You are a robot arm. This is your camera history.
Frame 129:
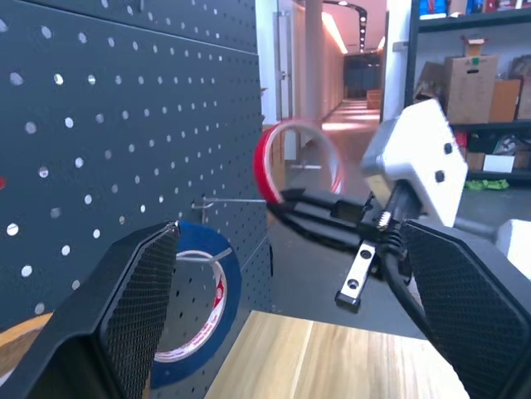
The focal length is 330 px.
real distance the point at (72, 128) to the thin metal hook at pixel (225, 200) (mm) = 218
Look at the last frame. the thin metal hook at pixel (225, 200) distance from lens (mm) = 400
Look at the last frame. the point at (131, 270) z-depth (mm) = 69
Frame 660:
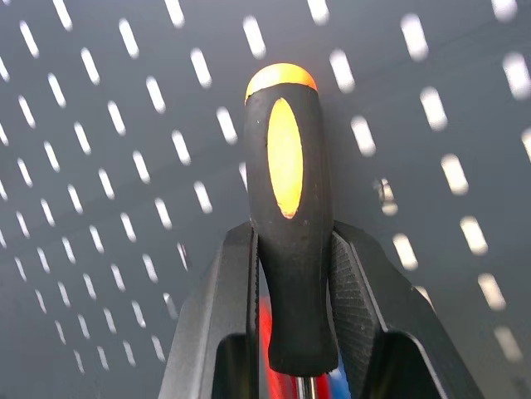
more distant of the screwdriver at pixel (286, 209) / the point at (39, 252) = point at (39, 252)
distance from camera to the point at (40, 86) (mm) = 147
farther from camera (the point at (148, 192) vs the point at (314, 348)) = point at (148, 192)
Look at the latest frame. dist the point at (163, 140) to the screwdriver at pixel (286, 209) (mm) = 76
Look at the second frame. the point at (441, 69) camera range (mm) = 106
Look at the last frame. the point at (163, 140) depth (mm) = 137
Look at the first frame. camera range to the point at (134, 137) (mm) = 250
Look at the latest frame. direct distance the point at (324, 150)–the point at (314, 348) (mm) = 53
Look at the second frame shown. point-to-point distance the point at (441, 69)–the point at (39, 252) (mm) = 201
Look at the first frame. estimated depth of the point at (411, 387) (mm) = 375
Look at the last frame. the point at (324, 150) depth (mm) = 91
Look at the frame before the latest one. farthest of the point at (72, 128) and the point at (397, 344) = point at (397, 344)
